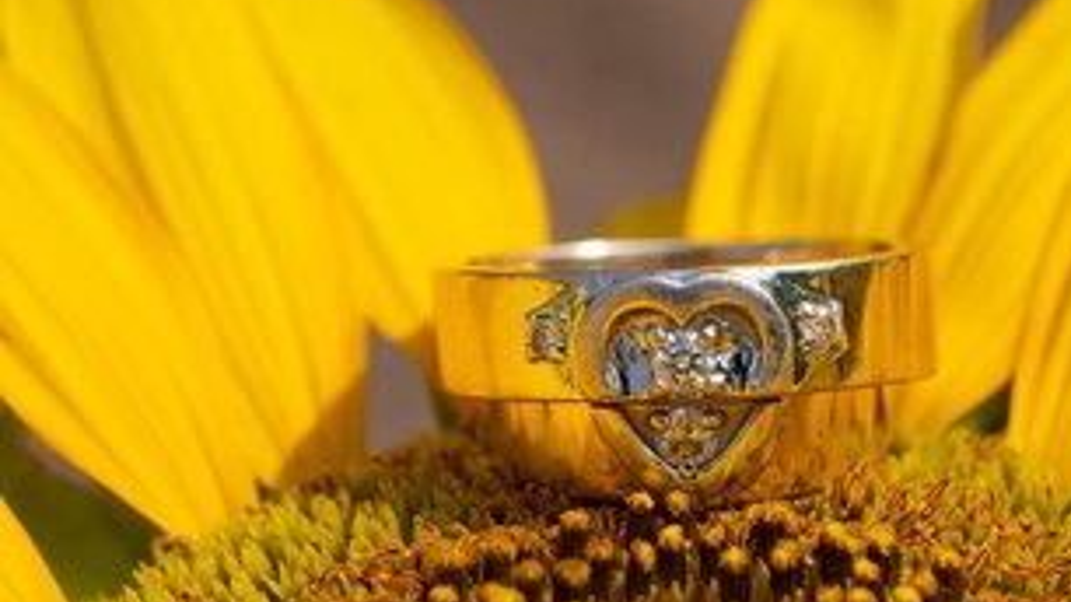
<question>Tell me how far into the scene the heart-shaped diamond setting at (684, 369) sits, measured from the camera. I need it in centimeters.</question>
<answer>around 19.5 cm</answer>
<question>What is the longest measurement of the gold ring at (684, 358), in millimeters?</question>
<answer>around 21 mm</answer>
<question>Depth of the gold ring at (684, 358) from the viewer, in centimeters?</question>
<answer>around 19.5 cm</answer>
